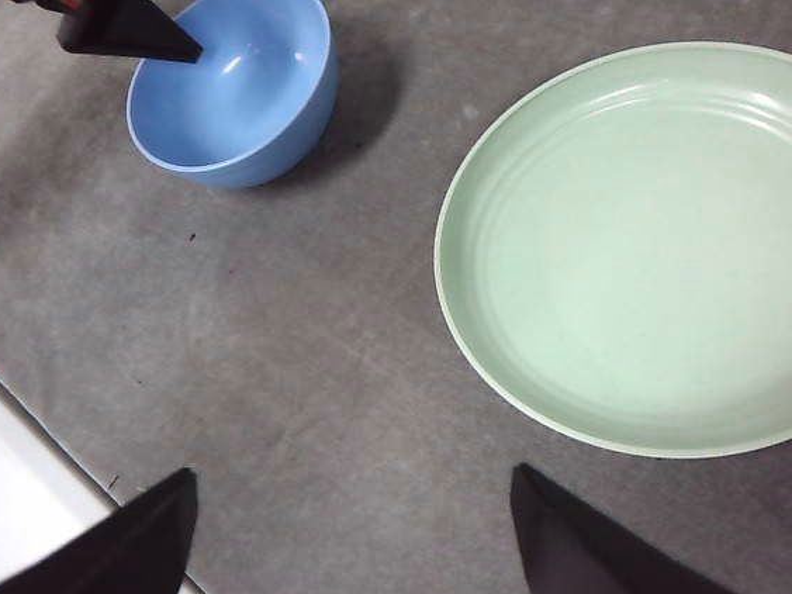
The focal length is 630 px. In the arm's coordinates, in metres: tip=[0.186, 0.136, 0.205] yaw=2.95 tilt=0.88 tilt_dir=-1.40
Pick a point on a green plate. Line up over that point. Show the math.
Green plate: at (615, 231)
Going straight down, the gripper lands at: (518, 568)
Error right in the image ≈ 0.064 m
Error up in the image ≈ 0.153 m
Image right, in the arm's axes = (cos(yaw), sin(yaw)) = (cos(2.95), sin(2.95)) = (-0.982, 0.190)
Image up, in the arm's axes = (-sin(yaw), cos(yaw)) = (-0.190, -0.982)
Move = error right × image right + error up × image up = 0.064 × (-0.982, 0.190) + 0.153 × (-0.190, -0.982) = (-0.092, -0.138) m
Target = tip + move = (0.186, 0.136) + (-0.092, -0.138) = (0.094, -0.002) m
Length of the move = √((-0.092)² + (-0.138)²) = 0.166 m
Lined up to begin with (within 0.02 m)? 0.166 ≥ 0.02, so no
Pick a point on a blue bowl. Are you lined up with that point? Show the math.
Blue bowl: at (227, 118)
Going straight down, the gripper lands at: (518, 568)
Error right in the image ≈ -0.158 m
Error up in the image ≈ 0.284 m
Image right, in the arm's axes = (cos(yaw), sin(yaw)) = (cos(2.95), sin(2.95)) = (-0.982, 0.190)
Image up, in the arm's axes = (-sin(yaw), cos(yaw)) = (-0.190, -0.982)
Move = error right × image right + error up × image up = -0.158 × (-0.982, 0.190) + 0.284 × (-0.190, -0.982) = (0.101, -0.309) m
Target = tip + move = (0.186, 0.136) + (0.101, -0.309) = (0.287, -0.173) m
Length of the move = √(0.101² + (-0.309)²) = 0.325 m
Lined up (within 0.02 m)? 0.325 ≥ 0.02, so no
